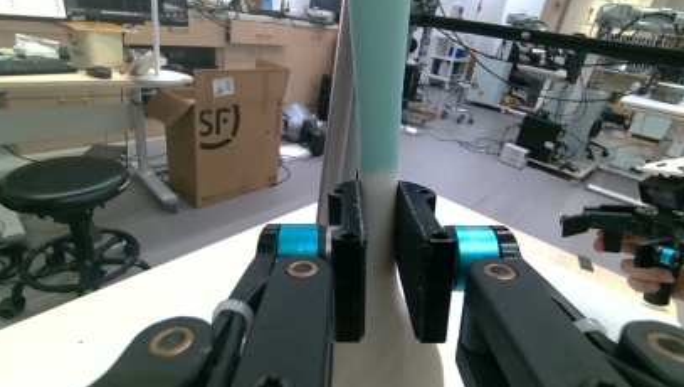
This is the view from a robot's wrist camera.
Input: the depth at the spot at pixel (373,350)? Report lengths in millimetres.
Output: 93
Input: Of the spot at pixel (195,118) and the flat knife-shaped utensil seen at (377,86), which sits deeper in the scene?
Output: spot at pixel (195,118)
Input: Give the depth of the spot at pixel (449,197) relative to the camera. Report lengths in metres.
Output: 2.395
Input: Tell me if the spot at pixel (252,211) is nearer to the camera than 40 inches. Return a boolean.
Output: false
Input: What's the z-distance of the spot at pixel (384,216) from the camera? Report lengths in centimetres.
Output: 9.5
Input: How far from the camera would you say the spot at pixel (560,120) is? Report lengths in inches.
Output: 121.7
